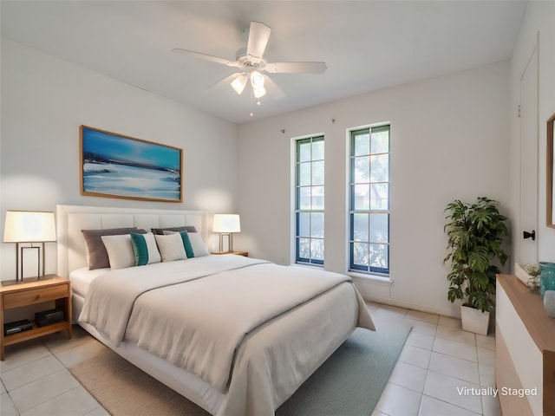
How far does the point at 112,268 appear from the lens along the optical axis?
2801 millimetres

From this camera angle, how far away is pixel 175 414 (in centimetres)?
170

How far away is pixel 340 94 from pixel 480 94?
1632mm

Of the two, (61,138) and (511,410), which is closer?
(511,410)

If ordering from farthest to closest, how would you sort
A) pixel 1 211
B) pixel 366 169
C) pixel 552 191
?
pixel 366 169 → pixel 1 211 → pixel 552 191

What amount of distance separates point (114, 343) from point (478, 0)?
12.5ft

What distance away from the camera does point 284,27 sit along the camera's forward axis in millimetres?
2396

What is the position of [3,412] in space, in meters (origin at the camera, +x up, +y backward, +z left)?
(-1.28, -1.70, 1.72)

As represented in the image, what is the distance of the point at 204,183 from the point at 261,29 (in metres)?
2.90

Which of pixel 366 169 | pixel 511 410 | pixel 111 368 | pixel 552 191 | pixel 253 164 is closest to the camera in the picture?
pixel 511 410

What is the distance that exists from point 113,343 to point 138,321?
0.42m

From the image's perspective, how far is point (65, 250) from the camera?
2.88 m

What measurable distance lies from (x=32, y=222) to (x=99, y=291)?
0.94m

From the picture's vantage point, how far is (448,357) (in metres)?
2.35

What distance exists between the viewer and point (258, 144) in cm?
491

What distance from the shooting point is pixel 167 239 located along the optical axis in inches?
129

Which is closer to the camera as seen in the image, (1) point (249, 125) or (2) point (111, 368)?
(2) point (111, 368)

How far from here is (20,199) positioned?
2.68 meters

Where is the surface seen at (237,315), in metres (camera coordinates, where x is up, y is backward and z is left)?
(-0.64, -1.62, 0.24)

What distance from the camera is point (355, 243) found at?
405cm

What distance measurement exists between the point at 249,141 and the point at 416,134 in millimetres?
2807

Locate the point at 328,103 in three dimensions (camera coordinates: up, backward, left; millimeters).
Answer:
(1586, -4121, -770)

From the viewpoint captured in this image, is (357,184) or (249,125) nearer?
(357,184)
